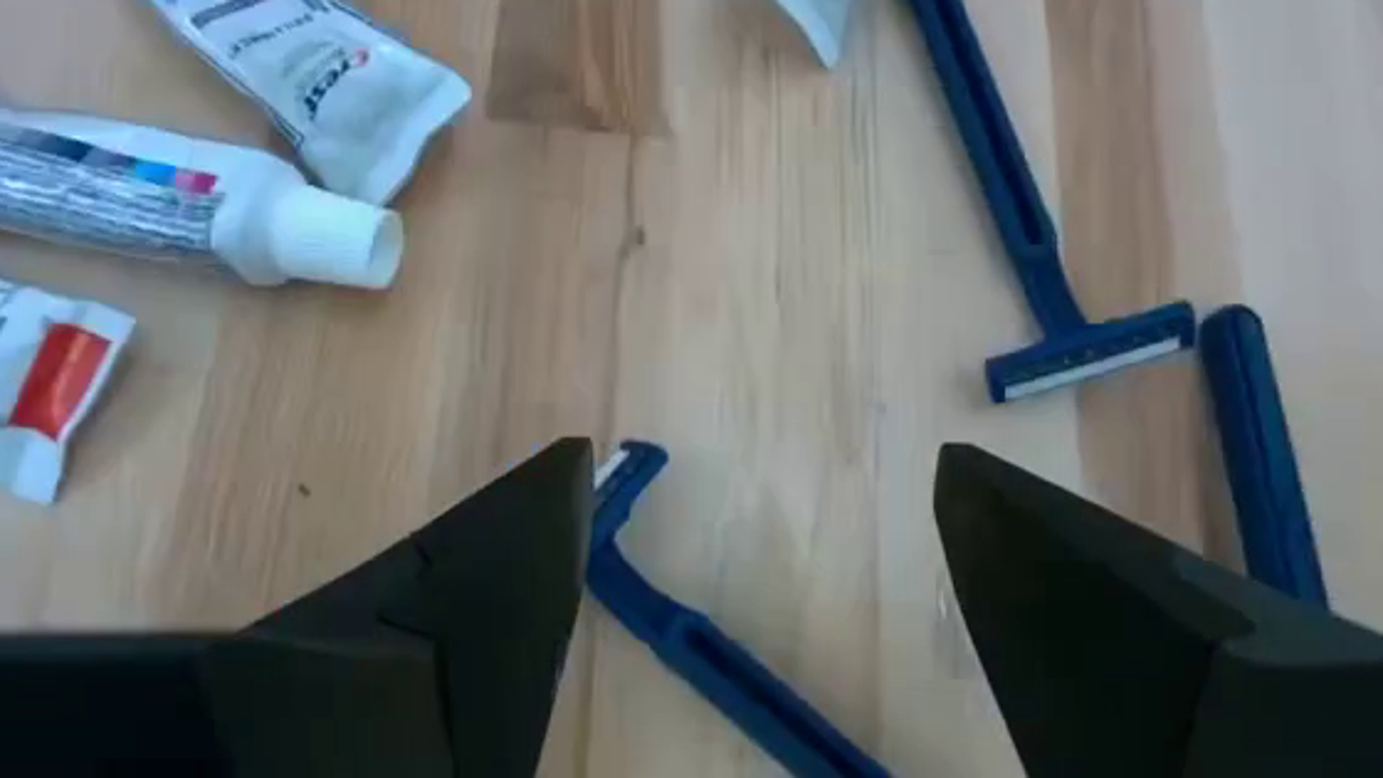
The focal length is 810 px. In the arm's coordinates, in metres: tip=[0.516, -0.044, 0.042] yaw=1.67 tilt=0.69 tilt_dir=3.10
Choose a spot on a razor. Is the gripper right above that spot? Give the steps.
Razor: pixel (690, 616)
Going straight down, the gripper lands at: (713, 512)
Gap right in the image: about -0.005 m
Gap up in the image: about -0.019 m
Image right, in the arm's axes = (cos(yaw), sin(yaw)) = (cos(1.67), sin(1.67)) = (-0.099, 0.995)
Image up, in the arm's axes = (-sin(yaw), cos(yaw)) = (-0.995, -0.099)
Move = gap right * image right + gap up * image up = -0.005 * (-0.099, 0.995) + (-0.019) * (-0.995, -0.099) = (0.019, -0.003) m
Goal = tip + move = (0.516, -0.044) + (0.019, -0.003) = (0.535, -0.047) m
Length of the move = sqrt(0.019^2 + (-0.003)^2) = 0.019 m
Lined up (within 0.02 m)? 0.019 < 0.02, so yes
